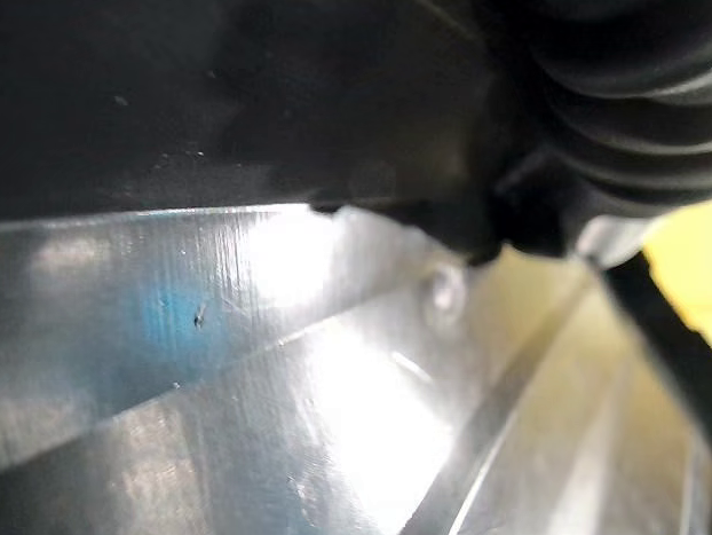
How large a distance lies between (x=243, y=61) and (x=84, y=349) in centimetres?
4.8

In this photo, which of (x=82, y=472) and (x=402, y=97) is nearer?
(x=82, y=472)

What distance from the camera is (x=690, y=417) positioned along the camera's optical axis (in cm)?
16.3

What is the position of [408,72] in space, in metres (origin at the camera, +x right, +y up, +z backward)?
(0.010, 0.037, -0.067)

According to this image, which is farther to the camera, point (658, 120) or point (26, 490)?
point (658, 120)

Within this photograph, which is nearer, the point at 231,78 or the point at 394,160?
the point at 231,78

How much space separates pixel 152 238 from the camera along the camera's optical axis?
5.7 centimetres

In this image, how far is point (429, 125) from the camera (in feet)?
0.270

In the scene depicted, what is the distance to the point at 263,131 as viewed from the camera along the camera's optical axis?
0.062 meters

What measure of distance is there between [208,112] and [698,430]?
0.829 feet

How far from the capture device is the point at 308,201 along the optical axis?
74 mm

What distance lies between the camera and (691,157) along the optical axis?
0.069 meters

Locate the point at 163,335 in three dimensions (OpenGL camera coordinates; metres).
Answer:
(-0.031, -0.011, -0.056)

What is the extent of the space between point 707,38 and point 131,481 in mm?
149

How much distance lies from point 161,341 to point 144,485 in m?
0.021

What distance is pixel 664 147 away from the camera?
0.066 metres

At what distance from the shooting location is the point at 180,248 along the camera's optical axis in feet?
0.194

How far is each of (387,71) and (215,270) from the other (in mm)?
48

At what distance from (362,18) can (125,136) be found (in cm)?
4.0

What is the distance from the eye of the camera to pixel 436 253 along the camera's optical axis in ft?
0.359

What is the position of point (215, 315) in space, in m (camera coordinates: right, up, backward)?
(-0.024, -0.008, -0.061)
